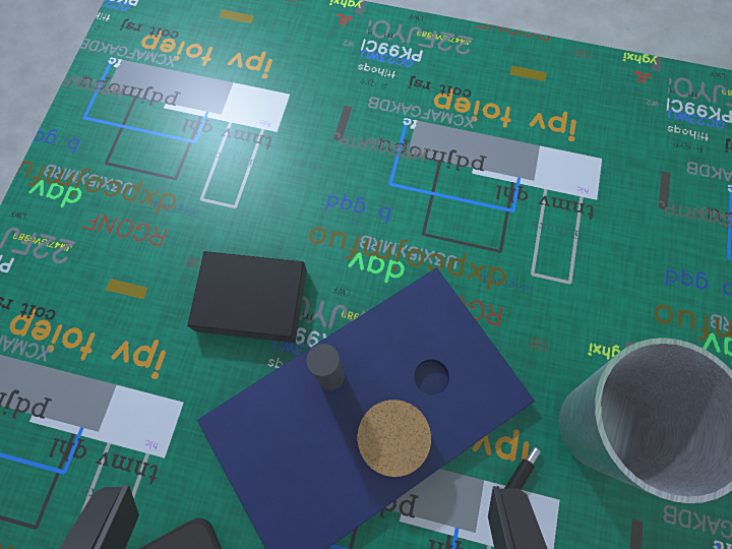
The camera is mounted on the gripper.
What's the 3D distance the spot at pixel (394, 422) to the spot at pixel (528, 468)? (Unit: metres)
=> 0.093
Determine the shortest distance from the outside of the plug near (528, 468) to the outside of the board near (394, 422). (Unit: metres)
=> 0.023
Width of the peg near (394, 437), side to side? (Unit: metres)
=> 0.045
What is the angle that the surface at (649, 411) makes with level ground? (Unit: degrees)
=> 82
